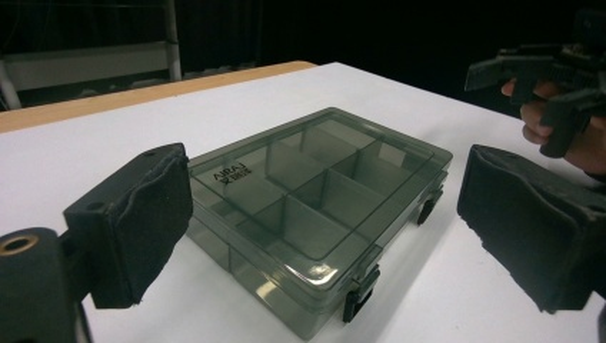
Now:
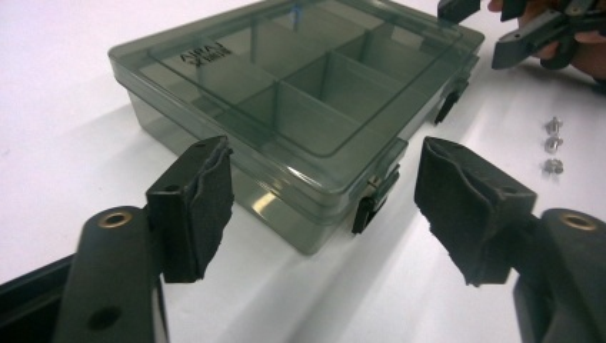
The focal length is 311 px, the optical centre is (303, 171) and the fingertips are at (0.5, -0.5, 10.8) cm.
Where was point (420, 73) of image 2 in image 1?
[399, 187]
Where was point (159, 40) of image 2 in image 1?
[197, 162]
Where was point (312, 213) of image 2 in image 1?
[307, 304]
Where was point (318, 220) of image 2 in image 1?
[313, 310]
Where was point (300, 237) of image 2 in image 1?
[300, 325]
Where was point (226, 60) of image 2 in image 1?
[247, 178]
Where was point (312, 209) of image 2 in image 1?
[307, 300]
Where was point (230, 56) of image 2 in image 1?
[250, 175]
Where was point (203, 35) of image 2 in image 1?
[232, 156]
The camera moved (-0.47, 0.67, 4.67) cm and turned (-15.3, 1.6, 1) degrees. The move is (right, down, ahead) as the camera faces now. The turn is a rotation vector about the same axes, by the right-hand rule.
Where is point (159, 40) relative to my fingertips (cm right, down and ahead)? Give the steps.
In image 1: (197, 162)
Lens distortion: small
Corrected for the turn = (197, 162) rotated by (15.3, -1.6, -1) degrees = (181, 78)
Shift in y = 78 - 40 = 38 px
Pixels from centre = 78 - 171 = -93 px
Depth = (focal length · move down - pixels from centre · move ahead) / shift = (311 · 0.67 - (-93) · 4.67) / 38 = (208.37 - (-434.31)) / 38 = 642.68 / 38 = 16.9 cm
Right of the camera = (x - centre x) · depth / focal length = (159 - 303) · 16.9 / 311 = -7.8 cm
Down from the camera = (y - centre y) · depth / focal length = (40 - 171) · 16.9 / 311 = -7.1 cm
Offset = (right, down, depth) - fingertips = (-7.8, -7.1, 16.9) - (0.5, -0.5, 10.8) = (-8.3, -6.6, 6.1) cm
Between the fingers? no
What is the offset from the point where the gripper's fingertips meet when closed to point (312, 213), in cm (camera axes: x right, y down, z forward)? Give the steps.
In image 1: (307, 304)
Lens distortion: small
Corrected for the turn = (307, 304) rotated by (15.3, -1.6, -1) degrees = (300, 214)
Shift in x = 300 - 312 = -12 px
Pixels from centre = 300 - 303 = -3 px
Depth = (focal length · move right - pixels from centre · move ahead) / shift = (311 · (-0.47) - (-3) · 4.67) / (-12) = (-146.17 - (-14.01)) / (-12) = -132.16 / (-12) = 11.0 cm
Right of the camera = (x - centre x) · depth / focal length = (312 - 303) · 11.0 / 311 = 0.3 cm
Down from the camera = (y - centre y) · depth / focal length = (213 - 171) · 11.0 / 311 = 1.5 cm
Offset = (right, down, depth) - fingertips = (0.3, 1.5, 11.0) - (0.5, -0.5, 10.8) = (-0.2, 2.0, 0.2) cm
Between the fingers? no
